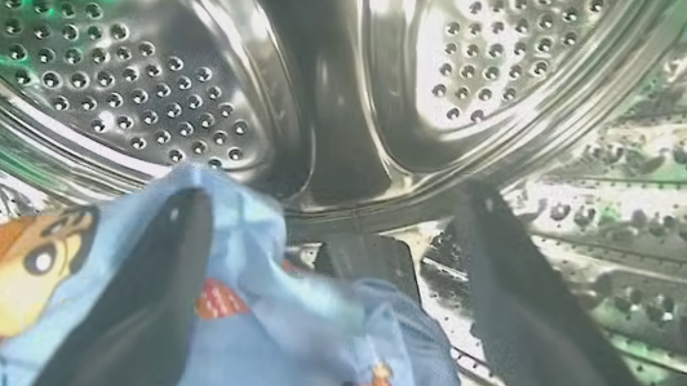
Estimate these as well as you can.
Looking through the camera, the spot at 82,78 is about 395 millimetres away.
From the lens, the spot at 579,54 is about 409 millimetres away.
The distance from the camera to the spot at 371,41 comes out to 374 millimetres.
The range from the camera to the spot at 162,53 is 387 millimetres.
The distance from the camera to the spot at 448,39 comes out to 398 millimetres.
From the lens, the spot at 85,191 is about 394 millimetres away.
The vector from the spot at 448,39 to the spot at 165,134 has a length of 197 millimetres.
